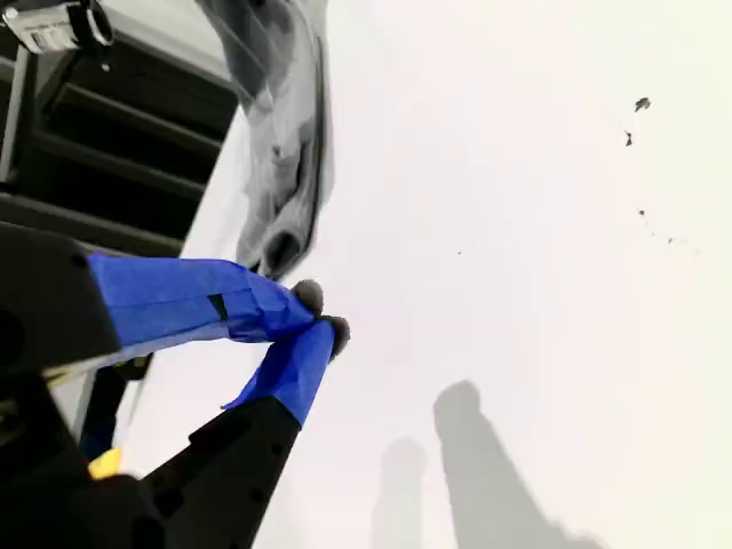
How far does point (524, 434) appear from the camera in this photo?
0.115 metres

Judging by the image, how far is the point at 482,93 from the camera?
161 millimetres

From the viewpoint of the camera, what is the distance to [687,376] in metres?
0.088

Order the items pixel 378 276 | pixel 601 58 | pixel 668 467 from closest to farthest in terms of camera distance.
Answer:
pixel 668 467 → pixel 601 58 → pixel 378 276

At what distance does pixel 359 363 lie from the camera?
0.188 m

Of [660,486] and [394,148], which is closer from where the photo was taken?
[660,486]

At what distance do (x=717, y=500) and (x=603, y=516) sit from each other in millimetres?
21

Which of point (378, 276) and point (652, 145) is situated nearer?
point (652, 145)

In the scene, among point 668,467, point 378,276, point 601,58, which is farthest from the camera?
point 378,276

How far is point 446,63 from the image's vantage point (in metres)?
0.187

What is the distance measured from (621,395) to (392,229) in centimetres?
10.9

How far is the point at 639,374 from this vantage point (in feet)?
0.313

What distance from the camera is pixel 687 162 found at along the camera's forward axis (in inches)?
3.78

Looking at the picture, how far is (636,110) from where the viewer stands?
108mm

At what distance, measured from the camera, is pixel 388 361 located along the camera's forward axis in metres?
0.171

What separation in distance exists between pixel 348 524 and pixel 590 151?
133 millimetres

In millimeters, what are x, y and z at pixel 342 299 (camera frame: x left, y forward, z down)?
(12, 215, 11)

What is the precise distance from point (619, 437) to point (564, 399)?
14 mm

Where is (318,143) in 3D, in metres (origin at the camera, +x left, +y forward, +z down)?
(0.028, 0.283, -0.071)

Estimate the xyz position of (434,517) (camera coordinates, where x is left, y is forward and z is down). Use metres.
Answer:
(-0.016, 0.133, 0.063)

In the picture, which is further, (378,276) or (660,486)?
(378,276)

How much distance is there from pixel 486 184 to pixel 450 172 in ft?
0.072

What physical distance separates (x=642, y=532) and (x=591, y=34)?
108mm
